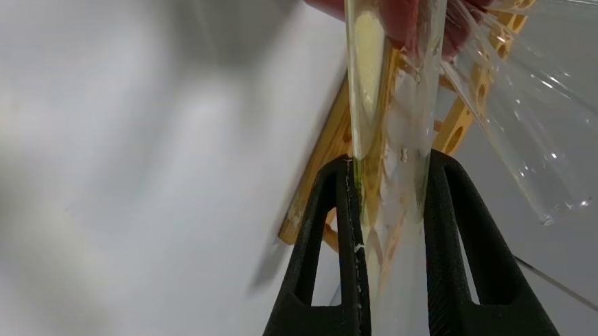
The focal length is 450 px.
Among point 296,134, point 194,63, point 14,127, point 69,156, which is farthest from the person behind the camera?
point 296,134

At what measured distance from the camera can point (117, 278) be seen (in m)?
0.239

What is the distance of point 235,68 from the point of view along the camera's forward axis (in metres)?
0.229

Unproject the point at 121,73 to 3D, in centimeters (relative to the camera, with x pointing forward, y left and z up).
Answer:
(18.2, 6.7, 3.6)

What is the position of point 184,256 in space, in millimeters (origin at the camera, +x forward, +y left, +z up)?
(276, 68, -53)

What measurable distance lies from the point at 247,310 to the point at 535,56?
0.378 metres

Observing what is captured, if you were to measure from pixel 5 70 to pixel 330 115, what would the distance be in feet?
0.685

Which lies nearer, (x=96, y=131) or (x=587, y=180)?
(x=96, y=131)

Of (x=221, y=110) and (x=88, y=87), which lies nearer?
(x=88, y=87)

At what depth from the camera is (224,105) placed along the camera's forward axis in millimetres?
236

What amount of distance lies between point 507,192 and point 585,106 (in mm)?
116

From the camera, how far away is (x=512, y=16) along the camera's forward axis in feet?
0.823

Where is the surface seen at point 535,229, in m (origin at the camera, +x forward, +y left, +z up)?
(0.448, -0.253, -0.065)

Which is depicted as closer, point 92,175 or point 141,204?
point 92,175

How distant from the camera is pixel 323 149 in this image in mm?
331

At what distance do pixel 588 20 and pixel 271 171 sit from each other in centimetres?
35.2

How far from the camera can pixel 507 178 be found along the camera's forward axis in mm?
463

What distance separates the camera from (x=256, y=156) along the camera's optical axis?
0.925 ft

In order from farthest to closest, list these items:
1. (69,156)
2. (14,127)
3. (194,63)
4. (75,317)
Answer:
(75,317) → (194,63) → (69,156) → (14,127)

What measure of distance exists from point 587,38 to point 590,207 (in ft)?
0.551

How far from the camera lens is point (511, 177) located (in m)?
0.462

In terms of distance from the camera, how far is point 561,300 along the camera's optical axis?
437 mm
